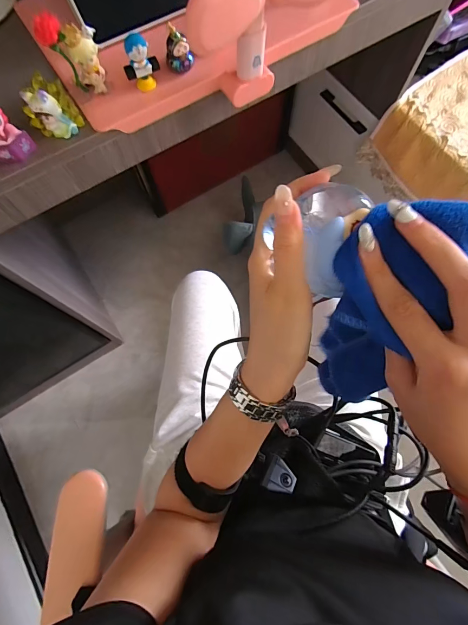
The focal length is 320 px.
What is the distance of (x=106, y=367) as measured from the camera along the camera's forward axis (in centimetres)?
109.4

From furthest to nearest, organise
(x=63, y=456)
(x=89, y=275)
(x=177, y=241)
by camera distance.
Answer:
(x=177, y=241) > (x=89, y=275) > (x=63, y=456)

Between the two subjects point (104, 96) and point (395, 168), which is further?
point (395, 168)

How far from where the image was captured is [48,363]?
1.110 m

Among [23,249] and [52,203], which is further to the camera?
[23,249]

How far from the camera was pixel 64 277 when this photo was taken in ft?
2.784

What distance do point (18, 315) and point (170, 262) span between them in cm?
55.3

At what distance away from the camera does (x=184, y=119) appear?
19.88 inches

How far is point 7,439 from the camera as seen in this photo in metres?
1.031

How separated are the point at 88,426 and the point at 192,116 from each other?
0.928m

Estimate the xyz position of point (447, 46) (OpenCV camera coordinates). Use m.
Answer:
(0.555, -0.690, 0.841)

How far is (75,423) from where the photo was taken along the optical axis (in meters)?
1.060

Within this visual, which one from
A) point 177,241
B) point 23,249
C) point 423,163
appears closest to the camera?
point 23,249

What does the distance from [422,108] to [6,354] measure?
1387 millimetres

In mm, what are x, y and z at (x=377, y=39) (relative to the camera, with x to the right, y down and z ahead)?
(258, -490, 583)

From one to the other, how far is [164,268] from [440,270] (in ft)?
3.932

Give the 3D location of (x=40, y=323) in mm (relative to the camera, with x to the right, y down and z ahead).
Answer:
(-654, 38, 1097)

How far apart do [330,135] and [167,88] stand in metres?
0.753

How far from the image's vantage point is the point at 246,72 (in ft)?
1.467

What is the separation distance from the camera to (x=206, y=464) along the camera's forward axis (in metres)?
0.274

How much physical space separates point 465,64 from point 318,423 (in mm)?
1042

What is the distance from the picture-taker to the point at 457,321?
0.557 feet
